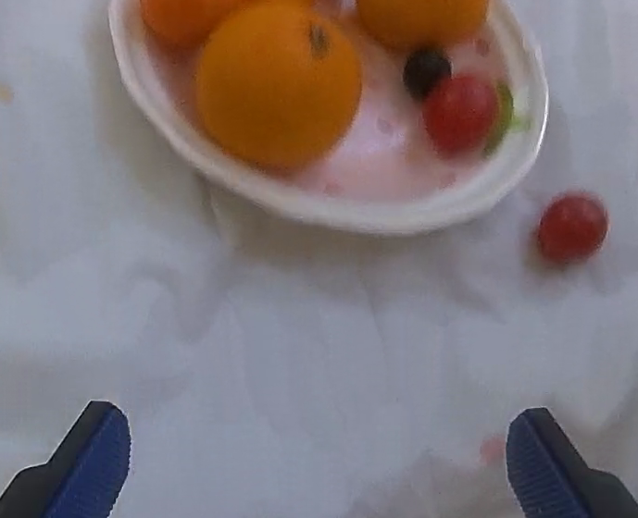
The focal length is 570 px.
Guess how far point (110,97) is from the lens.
20.3 cm

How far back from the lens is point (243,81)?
18.0 cm

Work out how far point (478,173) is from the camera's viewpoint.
22.9 cm

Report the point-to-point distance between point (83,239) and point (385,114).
14.1 cm

